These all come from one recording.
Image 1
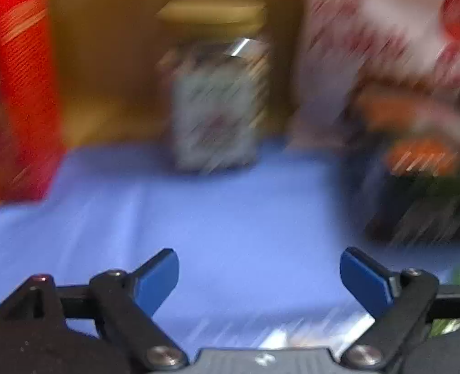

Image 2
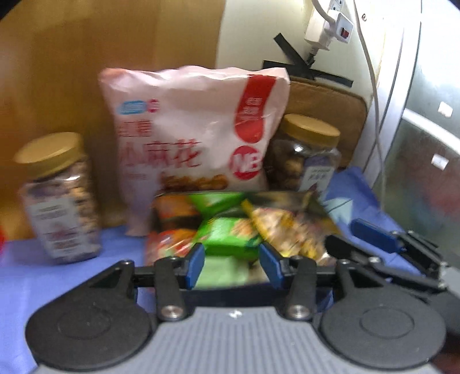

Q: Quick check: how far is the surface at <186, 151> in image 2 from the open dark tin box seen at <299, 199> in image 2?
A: The actual distance between the surface at <186, 151> in image 2 and the open dark tin box seen at <299, 199> in image 2 is close to 6.1 inches.
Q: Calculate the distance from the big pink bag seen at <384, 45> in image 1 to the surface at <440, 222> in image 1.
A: A straight line from the big pink bag seen at <384, 45> in image 1 to the surface at <440, 222> in image 1 would be 6.9 inches long.
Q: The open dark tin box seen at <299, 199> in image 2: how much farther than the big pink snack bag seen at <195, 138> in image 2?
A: The depth gap between the big pink snack bag seen at <195, 138> in image 2 and the farther open dark tin box seen at <299, 199> in image 2 is 1.6 inches.
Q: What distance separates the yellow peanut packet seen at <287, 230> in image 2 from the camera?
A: The photo places the yellow peanut packet seen at <287, 230> in image 2 at a depth of 8.8 inches.
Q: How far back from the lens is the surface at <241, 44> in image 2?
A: Seen from the camera, the surface at <241, 44> in image 2 lies at a depth of 10.0 inches.
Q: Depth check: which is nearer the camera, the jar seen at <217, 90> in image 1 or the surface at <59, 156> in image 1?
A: Checking the jar seen at <217, 90> in image 1 against the surface at <59, 156> in image 1, the one with less depth is the jar seen at <217, 90> in image 1.
